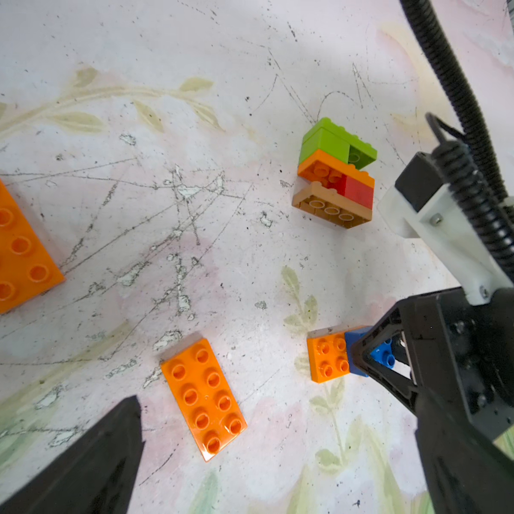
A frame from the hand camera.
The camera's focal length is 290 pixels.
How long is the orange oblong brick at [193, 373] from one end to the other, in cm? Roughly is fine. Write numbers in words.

six centimetres

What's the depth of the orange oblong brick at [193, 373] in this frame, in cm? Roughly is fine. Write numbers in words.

eighteen centimetres

